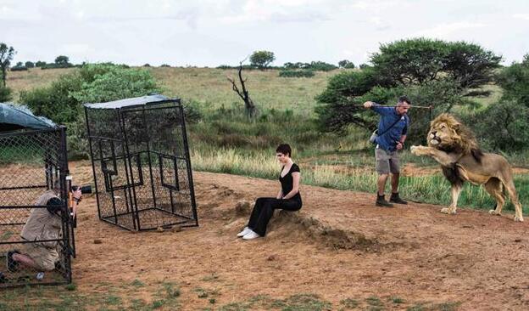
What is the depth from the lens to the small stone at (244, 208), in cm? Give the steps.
Edge pixels: (234, 207), (252, 207)
Physical span parallel to the image plane ~ 29.0 cm
Span in pixels = 252 - 234 = 18 px
Focal length ~ 730 px
Distance from the camera = focal length * physical span / span in pixels = 730 * 29.0 / 18 = 1176.1 cm
